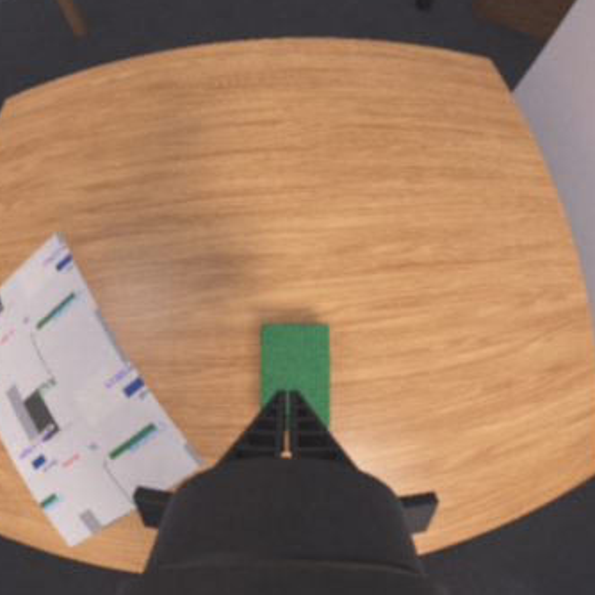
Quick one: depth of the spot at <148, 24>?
146.0 centimetres.
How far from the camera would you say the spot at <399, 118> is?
36.6 centimetres.
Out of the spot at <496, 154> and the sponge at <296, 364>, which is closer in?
The sponge at <296, 364>.
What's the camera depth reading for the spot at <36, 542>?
23.4 centimetres.
